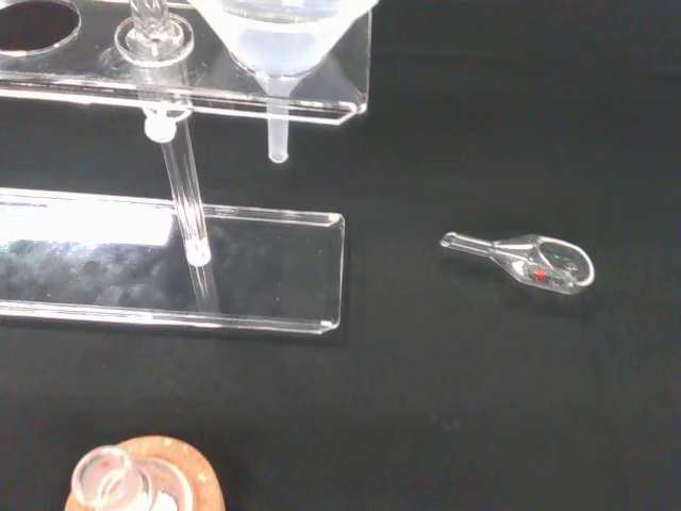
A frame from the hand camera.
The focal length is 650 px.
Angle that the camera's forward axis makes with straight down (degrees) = 34
